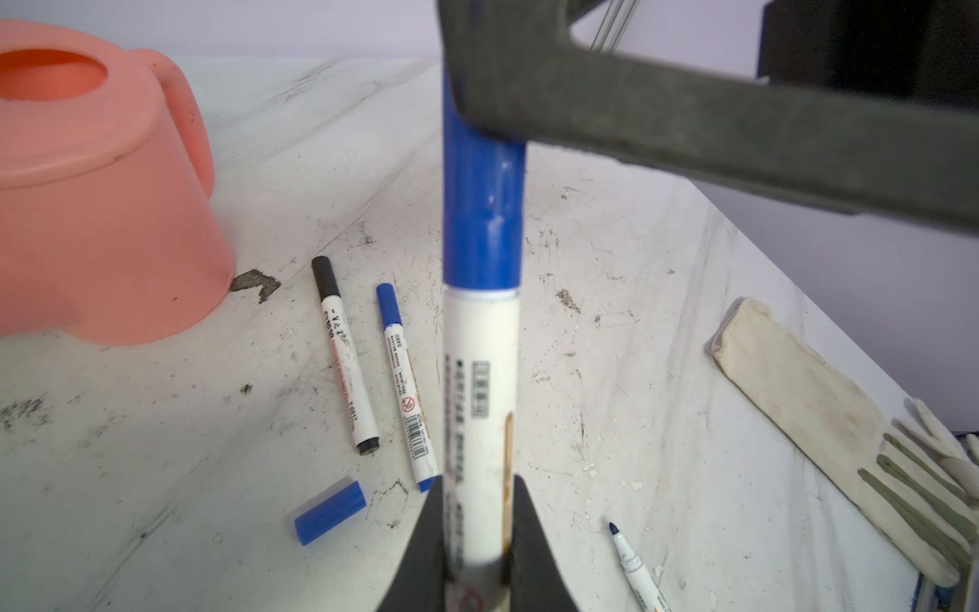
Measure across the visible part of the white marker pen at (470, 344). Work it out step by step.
Actual span: about 1.2 cm
Edges: (444, 344), (518, 345)
Span in pixels = sqrt((518 - 444)^2 + (345 - 344)^2) = 74 px
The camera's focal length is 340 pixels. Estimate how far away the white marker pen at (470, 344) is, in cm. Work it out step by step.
Distance = focal length * actual span / span in pixels = 340 * 1.2 / 74 = 5.5 cm
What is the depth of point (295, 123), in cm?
34.0
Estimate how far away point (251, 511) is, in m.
0.182
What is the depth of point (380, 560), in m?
0.187
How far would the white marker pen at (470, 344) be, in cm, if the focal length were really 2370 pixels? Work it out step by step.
Distance = focal length * actual span / span in pixels = 2370 * 1.2 / 74 = 38.4 cm
